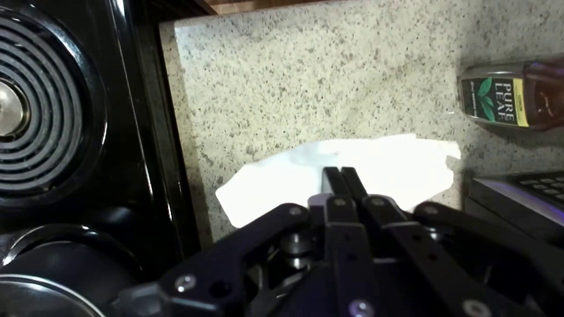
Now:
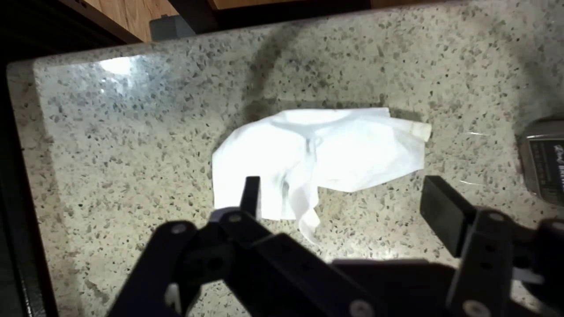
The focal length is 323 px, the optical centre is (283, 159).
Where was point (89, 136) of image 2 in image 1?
[205, 69]
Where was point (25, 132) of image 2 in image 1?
[169, 65]
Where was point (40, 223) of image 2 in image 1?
[177, 118]
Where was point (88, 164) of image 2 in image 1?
[204, 85]
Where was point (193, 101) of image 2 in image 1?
[265, 50]
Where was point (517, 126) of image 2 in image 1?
[458, 70]
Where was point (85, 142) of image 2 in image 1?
[202, 72]
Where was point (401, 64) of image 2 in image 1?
[390, 30]
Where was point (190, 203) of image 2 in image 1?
[261, 111]
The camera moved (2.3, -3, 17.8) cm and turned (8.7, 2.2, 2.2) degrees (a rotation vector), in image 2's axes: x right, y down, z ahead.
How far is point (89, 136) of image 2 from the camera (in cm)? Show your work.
In image 1: (205, 69)
Lens distortion: small
Corrected for the turn = (205, 69) rotated by (-8.7, -2.2, -2.2) degrees = (192, 123)
Shift in x = 192 - 89 = 103 px
Pixels from centre = 192 - 283 = -91 px
Depth = (focal length * move right - pixels from centre * move ahead) / shift = (323 * 2.3 - (-91) * 17.8) / 103 = (742.9 - (-1619.8)) / 103 = 2362.7 / 103 = 22.9 cm
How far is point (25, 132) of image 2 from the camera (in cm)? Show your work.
In image 1: (169, 65)
Lens distortion: small
Corrected for the turn = (169, 65) rotated by (-8.7, -2.2, -2.2) degrees = (156, 120)
Shift in x = 156 - 25 = 131 px
Pixels from centre = 156 - 283 = -127 px
Depth = (focal length * move right - pixels from centre * move ahead) / shift = (323 * 2.3 - (-127) * 17.8) / 131 = (742.9 - (-2260.6)) / 131 = 3003.5 / 131 = 22.9 cm
